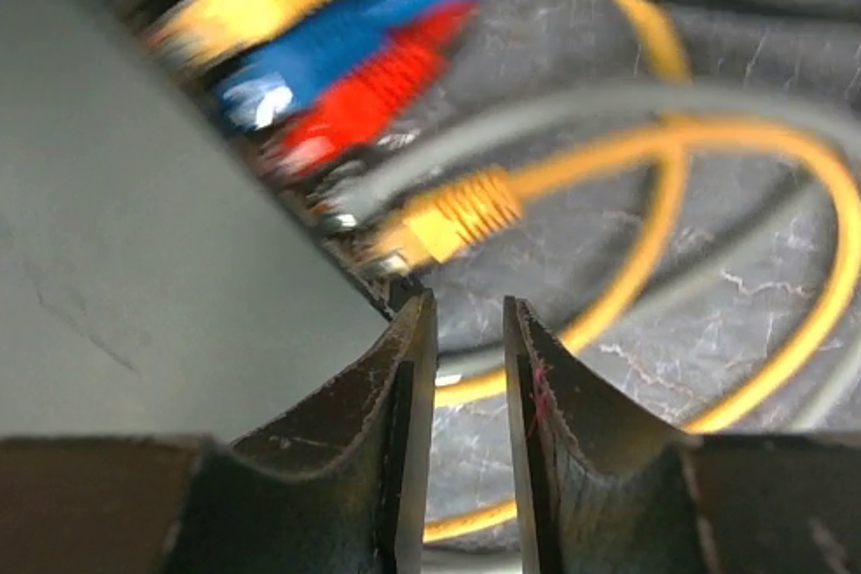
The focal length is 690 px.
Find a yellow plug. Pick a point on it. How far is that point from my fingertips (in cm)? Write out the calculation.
Where the fingertips would meet: at (467, 315), depth ≈ 14.9 cm
Yellow plug: at (447, 218), depth ≈ 15.4 cm
Ahead = object depth − fingertip depth = 15.4 − 14.9 = 0.5 cm
Right of the fingertips ≈ -0.5 cm
Down from the fingertips ≈ -2.1 cm
Distance = √(ahead² + right² + down²) = √(0.5² + (-0.5)² + (-2.1)²) = 2.2 cm
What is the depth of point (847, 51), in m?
0.147
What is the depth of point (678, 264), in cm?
17.8
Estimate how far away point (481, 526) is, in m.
0.231
